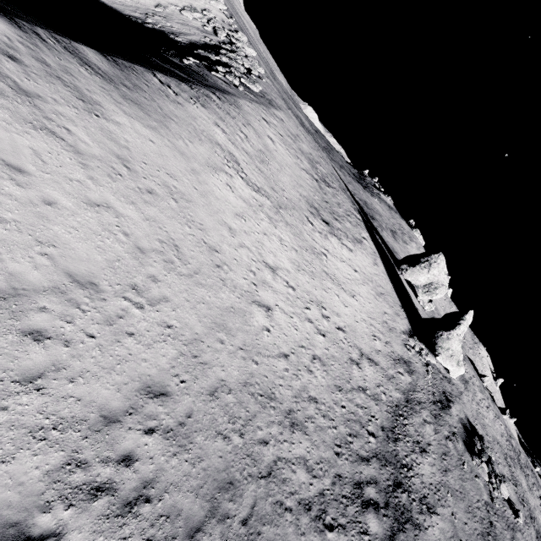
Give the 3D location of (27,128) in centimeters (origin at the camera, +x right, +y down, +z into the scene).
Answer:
(-785, -458, 874)

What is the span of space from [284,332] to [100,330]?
992cm

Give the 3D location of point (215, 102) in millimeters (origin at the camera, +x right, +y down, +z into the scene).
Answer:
(-4308, -13056, 21047)

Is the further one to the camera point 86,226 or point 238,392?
point 238,392

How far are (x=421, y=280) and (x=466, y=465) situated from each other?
24.0m

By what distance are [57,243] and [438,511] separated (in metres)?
25.8

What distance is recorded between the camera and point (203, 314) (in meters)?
11.9

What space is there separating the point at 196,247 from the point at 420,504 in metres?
20.8

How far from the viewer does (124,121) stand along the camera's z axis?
40.7ft

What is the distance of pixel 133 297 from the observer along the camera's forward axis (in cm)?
958

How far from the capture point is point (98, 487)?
21.9ft

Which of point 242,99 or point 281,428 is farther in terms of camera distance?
point 242,99

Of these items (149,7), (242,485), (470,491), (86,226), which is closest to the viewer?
(86,226)

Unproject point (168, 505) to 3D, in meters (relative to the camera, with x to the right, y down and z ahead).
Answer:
(-2.89, 6.66, 7.68)

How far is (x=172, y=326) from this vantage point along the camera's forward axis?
10.4 m

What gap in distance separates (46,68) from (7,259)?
8321 millimetres

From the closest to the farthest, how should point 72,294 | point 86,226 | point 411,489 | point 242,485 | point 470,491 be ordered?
point 72,294 → point 86,226 → point 242,485 → point 411,489 → point 470,491

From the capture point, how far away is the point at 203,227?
46.2 feet

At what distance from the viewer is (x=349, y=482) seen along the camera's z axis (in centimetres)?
1409

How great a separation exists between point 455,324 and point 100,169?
1373 inches

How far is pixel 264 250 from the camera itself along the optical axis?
1780 centimetres

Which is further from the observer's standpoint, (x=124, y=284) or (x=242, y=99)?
(x=242, y=99)

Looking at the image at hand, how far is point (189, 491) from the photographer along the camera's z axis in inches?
326
